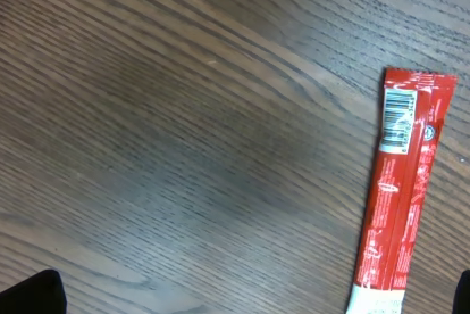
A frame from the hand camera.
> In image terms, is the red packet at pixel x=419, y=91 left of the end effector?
no
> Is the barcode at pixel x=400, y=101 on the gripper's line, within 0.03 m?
no
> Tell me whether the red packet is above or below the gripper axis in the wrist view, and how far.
Estimate: 0.02 m up.
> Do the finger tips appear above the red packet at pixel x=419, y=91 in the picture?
No.
